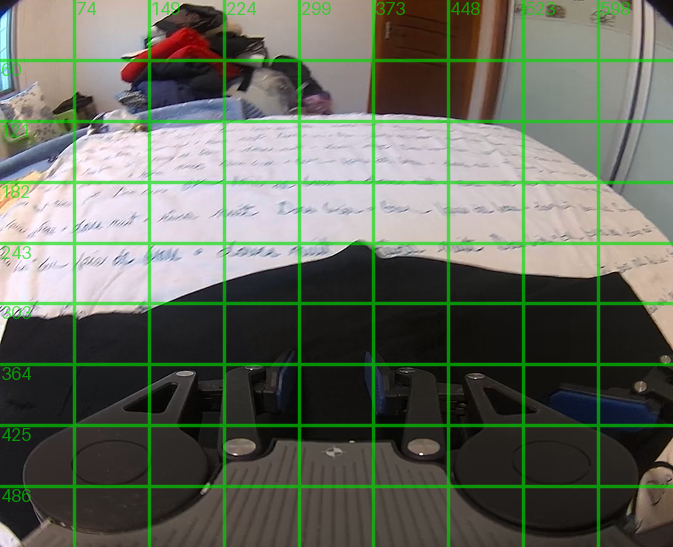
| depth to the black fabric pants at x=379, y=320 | 17.4 cm |
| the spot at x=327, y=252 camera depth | 24.0 cm |
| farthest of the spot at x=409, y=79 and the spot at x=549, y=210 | the spot at x=409, y=79 |
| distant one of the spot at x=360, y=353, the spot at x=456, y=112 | the spot at x=456, y=112 |
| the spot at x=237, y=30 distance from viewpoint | 149.5 cm |
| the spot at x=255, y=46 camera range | 151.6 cm |
